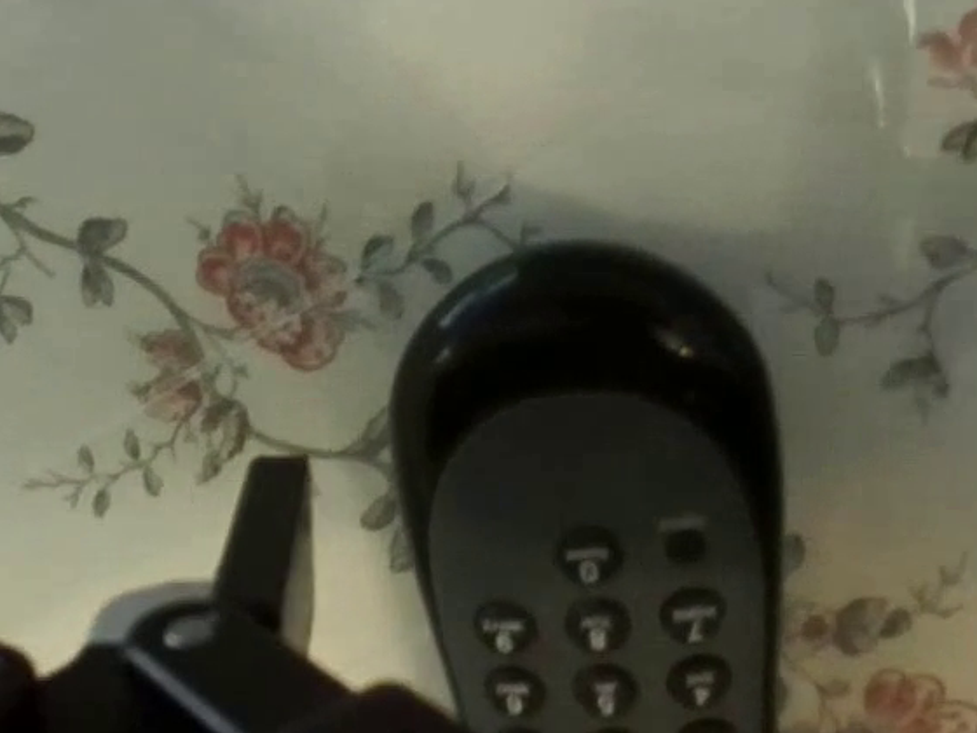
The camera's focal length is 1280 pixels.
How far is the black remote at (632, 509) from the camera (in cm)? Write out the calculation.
True span: about 5.0 cm
Opposite edges: (411, 533), (780, 494)
Span in the image = sqrt((780 - 411)^2 + (533 - 494)^2) = 371 px
Distance from the camera = focal length * true span / span in the image = 1280 * 5.0 / 371 = 17.3 cm
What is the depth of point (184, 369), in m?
0.197
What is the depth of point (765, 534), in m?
0.172
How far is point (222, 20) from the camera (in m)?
0.178
